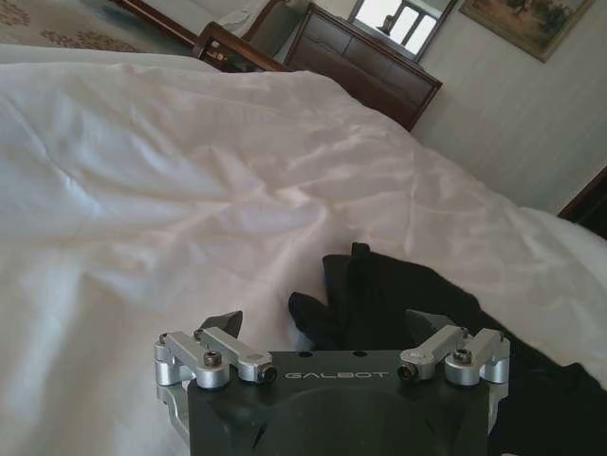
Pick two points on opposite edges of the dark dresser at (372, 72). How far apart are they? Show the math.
Physical size ≈ 111.6 cm
Opposite edges: (298, 33), (428, 103)
Size in pixels = √((428 − 298)² + (103 − 33)²) = 148 px
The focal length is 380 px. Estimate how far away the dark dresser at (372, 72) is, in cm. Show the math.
Distance from the camera = focal length × physical size ÷ size in pixels = 380 × 111.6 ÷ 148 = 286.5 cm
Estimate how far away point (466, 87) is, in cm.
309.4
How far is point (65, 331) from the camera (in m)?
0.201
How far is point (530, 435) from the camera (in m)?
0.329
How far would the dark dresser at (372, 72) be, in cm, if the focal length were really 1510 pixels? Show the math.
Distance from the camera = focal length × physical size ÷ size in pixels = 1510 × 111.6 ÷ 148 = 1138.6 cm
